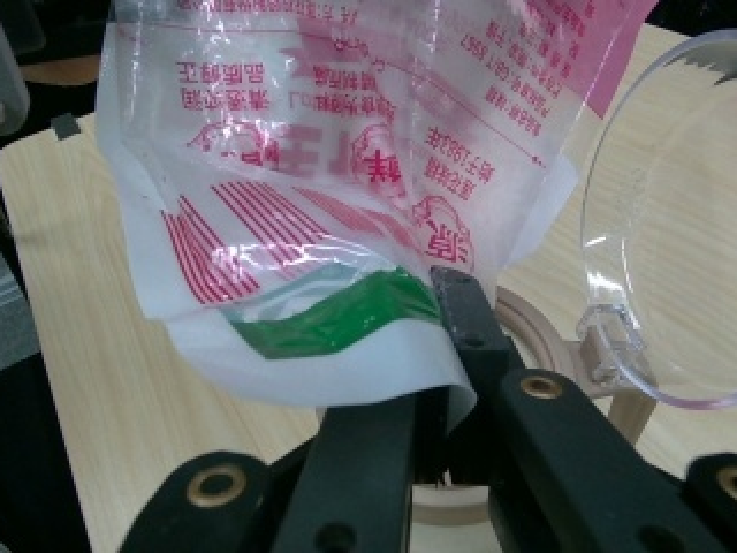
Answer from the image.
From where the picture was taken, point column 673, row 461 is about 21.4 cm away.
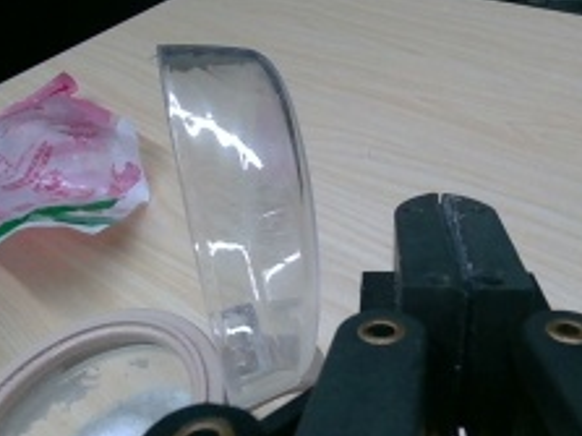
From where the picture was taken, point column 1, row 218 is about 33.7 cm away.
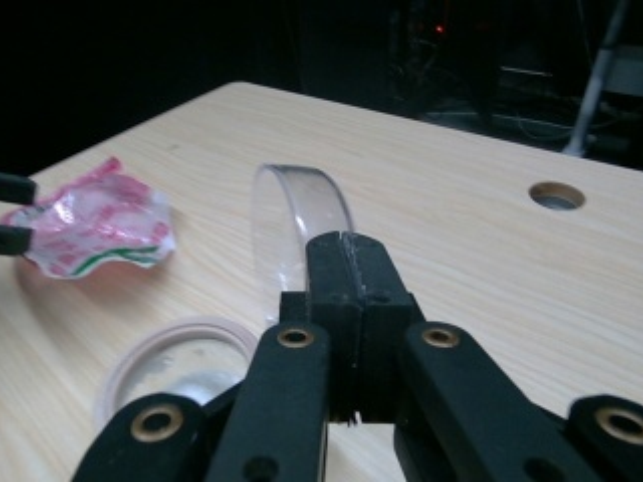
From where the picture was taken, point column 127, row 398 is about 20.1 cm away.
